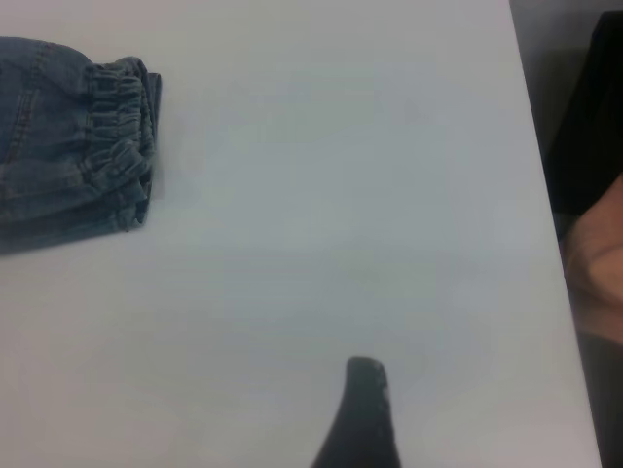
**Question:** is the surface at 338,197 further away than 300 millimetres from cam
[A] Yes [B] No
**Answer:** [A] Yes

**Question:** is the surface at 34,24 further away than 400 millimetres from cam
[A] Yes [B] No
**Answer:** [A] Yes

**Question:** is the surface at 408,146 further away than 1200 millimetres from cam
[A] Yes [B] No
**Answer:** [B] No

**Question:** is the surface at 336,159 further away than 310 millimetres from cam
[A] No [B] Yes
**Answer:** [B] Yes

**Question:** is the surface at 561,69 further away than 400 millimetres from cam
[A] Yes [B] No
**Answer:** [A] Yes

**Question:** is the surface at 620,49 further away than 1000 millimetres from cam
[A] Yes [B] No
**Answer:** [B] No

